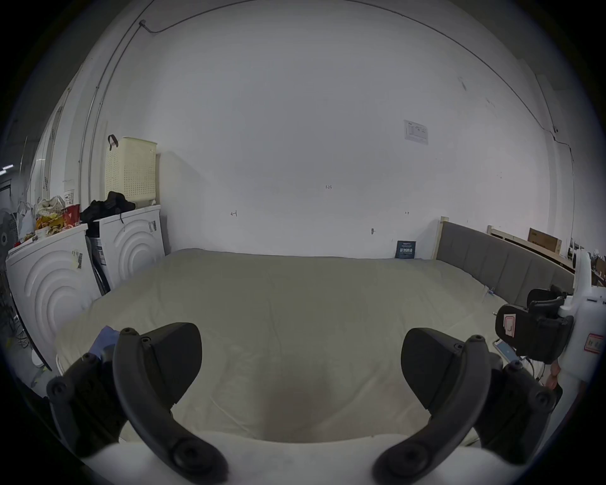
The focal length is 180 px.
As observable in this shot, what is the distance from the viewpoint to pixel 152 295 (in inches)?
22.55

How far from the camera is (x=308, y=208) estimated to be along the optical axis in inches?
46.29

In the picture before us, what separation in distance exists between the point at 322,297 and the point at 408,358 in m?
0.652

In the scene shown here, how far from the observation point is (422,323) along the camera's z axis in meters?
0.511

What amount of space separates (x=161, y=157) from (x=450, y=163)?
2372 mm

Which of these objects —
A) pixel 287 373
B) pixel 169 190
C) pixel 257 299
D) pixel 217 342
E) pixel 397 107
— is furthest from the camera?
pixel 169 190

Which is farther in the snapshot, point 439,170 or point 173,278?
point 439,170

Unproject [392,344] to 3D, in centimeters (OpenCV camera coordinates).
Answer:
(27.0, 30.5, 44.2)

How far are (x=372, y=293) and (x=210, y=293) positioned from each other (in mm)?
696

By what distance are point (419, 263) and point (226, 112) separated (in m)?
1.748

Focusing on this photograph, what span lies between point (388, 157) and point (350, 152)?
0.916 ft

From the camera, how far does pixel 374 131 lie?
1.026 metres

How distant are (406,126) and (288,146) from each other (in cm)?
88.9

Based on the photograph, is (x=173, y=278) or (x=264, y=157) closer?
(x=173, y=278)

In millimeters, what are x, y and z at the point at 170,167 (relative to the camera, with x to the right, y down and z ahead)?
(-1041, -597, 1069)

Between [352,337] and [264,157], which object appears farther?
[264,157]

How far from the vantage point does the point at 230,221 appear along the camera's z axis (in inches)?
47.04

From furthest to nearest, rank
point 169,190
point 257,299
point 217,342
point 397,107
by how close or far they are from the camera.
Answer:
point 169,190 > point 397,107 > point 257,299 > point 217,342

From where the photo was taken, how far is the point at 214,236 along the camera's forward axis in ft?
4.004

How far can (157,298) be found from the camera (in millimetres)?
558

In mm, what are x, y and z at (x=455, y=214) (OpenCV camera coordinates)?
(1313, -248, 1163)

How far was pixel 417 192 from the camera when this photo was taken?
113.3 cm

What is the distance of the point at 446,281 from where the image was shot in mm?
786
